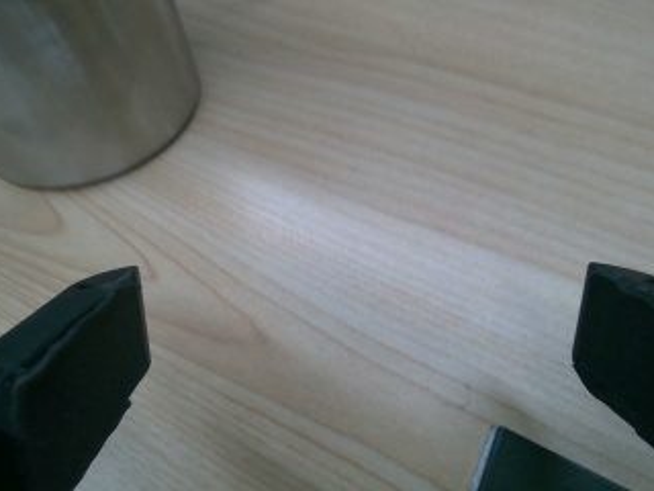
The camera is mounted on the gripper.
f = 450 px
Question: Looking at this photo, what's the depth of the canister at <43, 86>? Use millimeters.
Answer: Close to 121mm.

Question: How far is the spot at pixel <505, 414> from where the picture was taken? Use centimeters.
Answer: Around 10.8cm.

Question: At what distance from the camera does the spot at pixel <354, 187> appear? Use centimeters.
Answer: It's about 14.8cm away.

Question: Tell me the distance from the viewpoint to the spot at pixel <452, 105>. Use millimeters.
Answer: Depth: 167mm.

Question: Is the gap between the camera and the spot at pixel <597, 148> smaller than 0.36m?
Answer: yes

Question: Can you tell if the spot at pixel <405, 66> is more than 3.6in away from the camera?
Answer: yes

